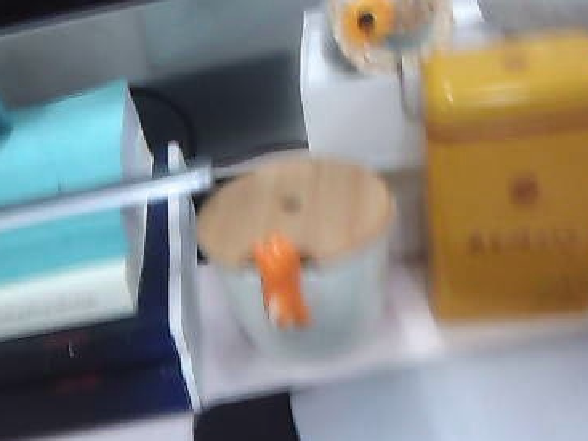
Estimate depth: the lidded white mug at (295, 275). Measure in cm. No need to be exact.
Roughly 33 centimetres
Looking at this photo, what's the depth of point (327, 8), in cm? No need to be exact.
Roughly 41 centimetres
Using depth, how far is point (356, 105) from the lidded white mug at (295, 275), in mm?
Roughly 121 millimetres
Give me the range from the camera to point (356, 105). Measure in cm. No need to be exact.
Roughly 41 centimetres
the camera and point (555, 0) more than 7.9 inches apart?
Yes
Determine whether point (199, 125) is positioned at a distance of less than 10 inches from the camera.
No
